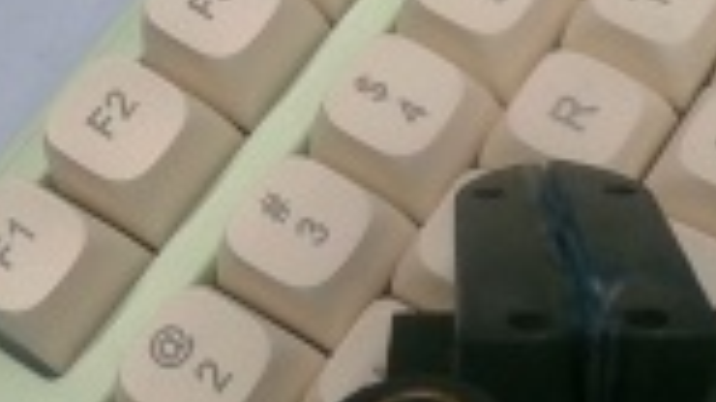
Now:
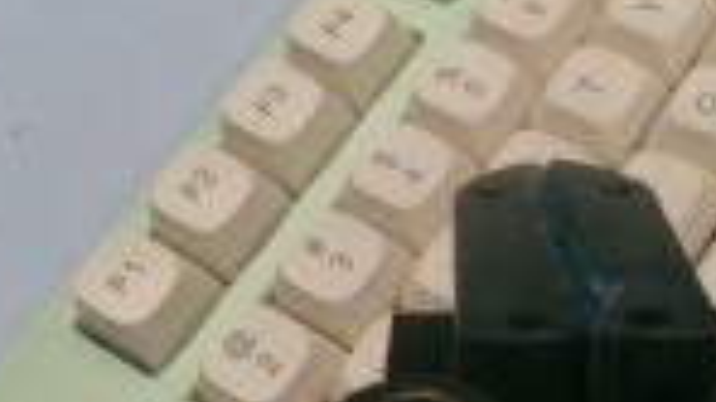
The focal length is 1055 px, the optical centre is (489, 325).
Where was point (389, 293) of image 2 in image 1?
[377, 274]
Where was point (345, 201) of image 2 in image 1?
[316, 141]
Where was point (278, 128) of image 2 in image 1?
[221, 37]
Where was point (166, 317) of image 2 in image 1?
[69, 300]
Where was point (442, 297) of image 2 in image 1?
[444, 285]
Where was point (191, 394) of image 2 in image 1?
out of view
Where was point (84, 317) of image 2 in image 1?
out of view
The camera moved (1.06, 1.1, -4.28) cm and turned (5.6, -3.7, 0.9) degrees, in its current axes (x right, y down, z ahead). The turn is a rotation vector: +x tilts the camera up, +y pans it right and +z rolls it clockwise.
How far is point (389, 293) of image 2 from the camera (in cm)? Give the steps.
Match in image 1: (377, 274)
Lens distortion: small
Corrected for the turn = (377, 274) rotated by (-5.6, 3.7, -0.9) degrees = (446, 378)
Shift in y = 378 - 293 = 85 px
Pixels from centre = 378 - 325 = 53 px
Depth = (focal length · move down - pixels from centre · move ahead) / shift = (1055 · 1.1 - 53 · (-4.28)) / 85 = (1160.5 - (-226.84)) / 85 = 1387.34 / 85 = 16.3 cm
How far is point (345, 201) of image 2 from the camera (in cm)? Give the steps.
Match in image 1: (316, 141)
Lens distortion: small
Corrected for the turn = (316, 141) rotated by (-5.6, 3.7, -0.9) degrees = (385, 249)
Shift in y = 249 - 201 = 48 px
Pixels from centre = 249 - 325 = -76 px
Depth = (focal length · move down - pixels from centre · move ahead) / shift = (1055 · 1.1 - (-76) · (-4.28)) / 48 = (1160.5 - 325.28) / 48 = 835.22 / 48 = 17.4 cm
